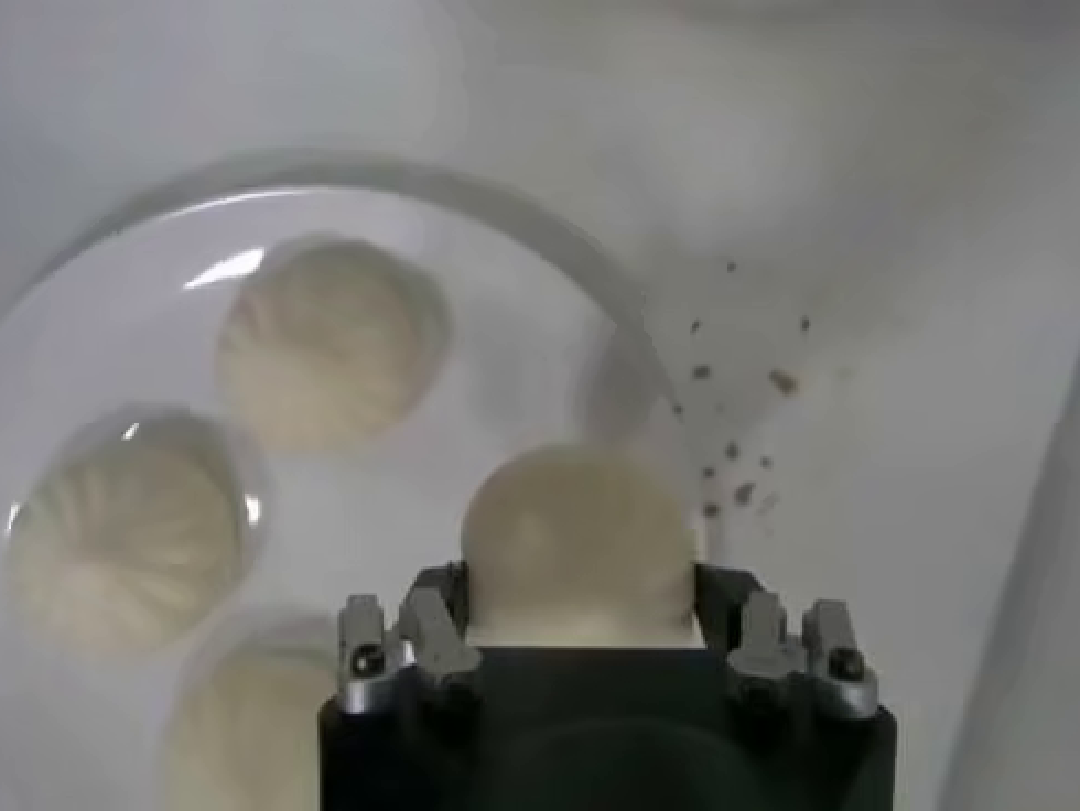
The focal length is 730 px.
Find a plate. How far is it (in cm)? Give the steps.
Pixel: (34, 719)
Endpoints: (108, 236), (329, 632)
Apparent size = sqrt((329 - 108)^2 + (632 - 236)^2) = 453 px
True size: about 18.0 cm
Depth = focal length * true size / apparent size = 730 * 18.0 / 453 = 29.0 cm
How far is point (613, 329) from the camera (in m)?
0.305
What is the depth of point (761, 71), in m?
0.344
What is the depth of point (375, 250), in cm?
29.6
